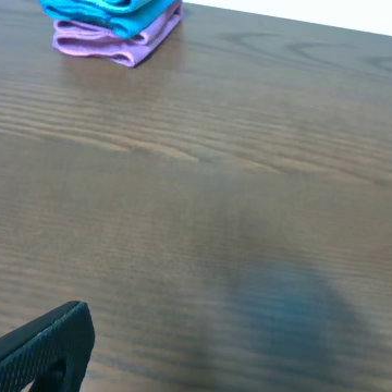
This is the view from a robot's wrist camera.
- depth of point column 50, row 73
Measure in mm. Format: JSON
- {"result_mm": 405}
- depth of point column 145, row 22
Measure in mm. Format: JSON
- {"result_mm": 409}
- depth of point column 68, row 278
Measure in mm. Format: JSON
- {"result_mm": 245}
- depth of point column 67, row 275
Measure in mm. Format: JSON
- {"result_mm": 246}
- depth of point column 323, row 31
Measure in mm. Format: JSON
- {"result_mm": 517}
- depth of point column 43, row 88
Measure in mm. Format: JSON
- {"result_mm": 386}
